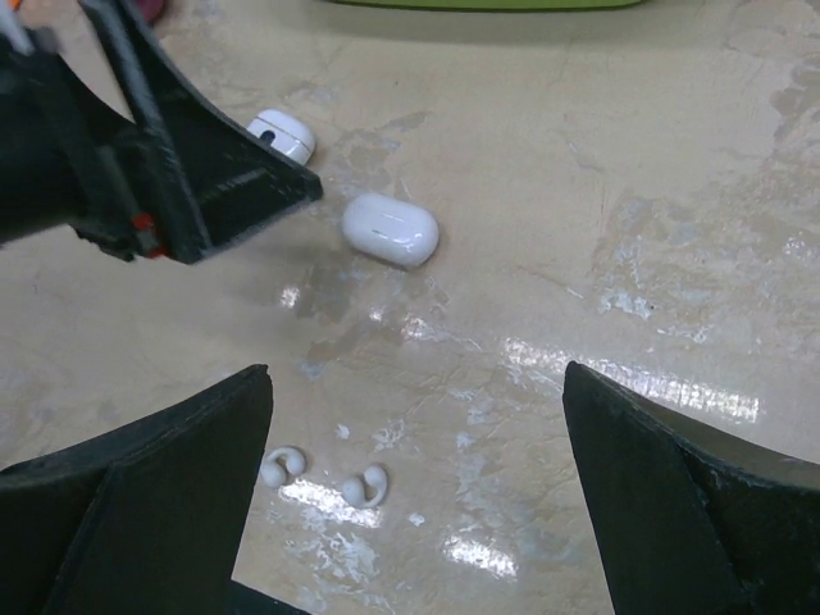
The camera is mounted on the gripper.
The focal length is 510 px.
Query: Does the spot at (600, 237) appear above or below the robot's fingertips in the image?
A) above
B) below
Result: A
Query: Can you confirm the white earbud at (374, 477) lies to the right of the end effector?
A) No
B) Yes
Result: A
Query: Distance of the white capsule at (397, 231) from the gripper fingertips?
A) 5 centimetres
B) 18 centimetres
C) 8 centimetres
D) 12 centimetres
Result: B
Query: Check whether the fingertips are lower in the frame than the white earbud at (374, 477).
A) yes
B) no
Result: B
